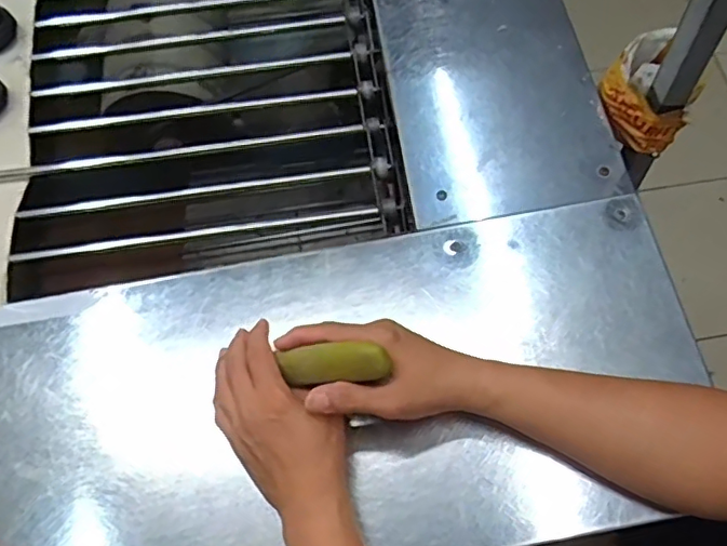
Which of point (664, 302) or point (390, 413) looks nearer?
point (390, 413)

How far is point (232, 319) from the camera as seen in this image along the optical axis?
0.585 m

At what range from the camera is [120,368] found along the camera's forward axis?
585 millimetres

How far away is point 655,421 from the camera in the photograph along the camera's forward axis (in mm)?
428

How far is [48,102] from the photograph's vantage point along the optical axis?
2.616ft

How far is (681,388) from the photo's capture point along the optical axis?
1.441ft

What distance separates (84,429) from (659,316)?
53.0cm

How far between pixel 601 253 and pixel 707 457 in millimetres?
216

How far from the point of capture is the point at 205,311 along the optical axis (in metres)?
0.594

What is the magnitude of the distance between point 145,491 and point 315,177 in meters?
0.378

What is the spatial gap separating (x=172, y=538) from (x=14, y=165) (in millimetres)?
497

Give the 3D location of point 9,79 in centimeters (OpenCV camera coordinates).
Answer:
(-43.3, -23.8, 78.9)

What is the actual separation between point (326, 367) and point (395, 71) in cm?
38.4

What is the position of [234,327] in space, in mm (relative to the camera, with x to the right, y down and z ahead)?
(-120, 51, 582)

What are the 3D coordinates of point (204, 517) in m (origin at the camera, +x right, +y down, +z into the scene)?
(-0.131, 0.203, 0.513)

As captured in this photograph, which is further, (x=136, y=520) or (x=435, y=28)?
(x=435, y=28)

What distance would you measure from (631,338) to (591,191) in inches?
6.16

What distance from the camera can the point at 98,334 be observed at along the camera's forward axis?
0.600 m

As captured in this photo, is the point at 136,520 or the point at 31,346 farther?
the point at 31,346

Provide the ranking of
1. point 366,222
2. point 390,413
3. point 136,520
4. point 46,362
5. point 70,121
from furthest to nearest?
point 70,121
point 366,222
point 46,362
point 136,520
point 390,413

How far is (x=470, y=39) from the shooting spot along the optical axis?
701 mm

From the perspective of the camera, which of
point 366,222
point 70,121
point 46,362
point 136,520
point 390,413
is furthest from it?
point 70,121

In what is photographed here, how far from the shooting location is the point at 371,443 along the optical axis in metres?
0.528
